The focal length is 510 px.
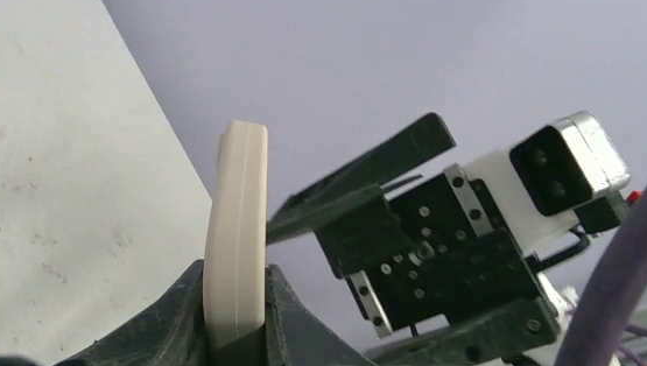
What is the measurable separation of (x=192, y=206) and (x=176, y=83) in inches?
8.35

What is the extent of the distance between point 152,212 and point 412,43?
43.6 cm

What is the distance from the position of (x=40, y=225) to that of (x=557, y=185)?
41.6cm

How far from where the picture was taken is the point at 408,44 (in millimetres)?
755

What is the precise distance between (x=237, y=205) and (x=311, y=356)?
38 mm

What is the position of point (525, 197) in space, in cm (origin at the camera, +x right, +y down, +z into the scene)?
(10.5, 0.8, 28.1)

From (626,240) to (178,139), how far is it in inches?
30.88

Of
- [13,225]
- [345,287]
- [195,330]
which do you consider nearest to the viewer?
[195,330]

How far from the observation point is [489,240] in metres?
0.28

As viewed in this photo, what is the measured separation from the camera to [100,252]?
19.59 inches

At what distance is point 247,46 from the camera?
771 mm

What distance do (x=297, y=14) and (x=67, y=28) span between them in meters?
0.32

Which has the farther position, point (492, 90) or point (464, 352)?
point (492, 90)

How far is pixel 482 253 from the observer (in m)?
0.28

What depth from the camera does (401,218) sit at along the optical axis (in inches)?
11.85

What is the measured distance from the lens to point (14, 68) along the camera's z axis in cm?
49.1

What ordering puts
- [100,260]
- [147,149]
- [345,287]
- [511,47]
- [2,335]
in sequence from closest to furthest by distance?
[2,335] → [100,260] → [147,149] → [511,47] → [345,287]

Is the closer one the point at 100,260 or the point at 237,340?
the point at 237,340

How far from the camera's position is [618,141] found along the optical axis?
2.582 feet

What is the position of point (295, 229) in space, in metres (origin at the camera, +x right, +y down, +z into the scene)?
(-0.015, 0.023, 0.256)

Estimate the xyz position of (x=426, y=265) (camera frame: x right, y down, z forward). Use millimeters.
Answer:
(57, 47, 297)

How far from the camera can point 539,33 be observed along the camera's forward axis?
747 millimetres

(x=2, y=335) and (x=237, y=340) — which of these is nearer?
(x=237, y=340)
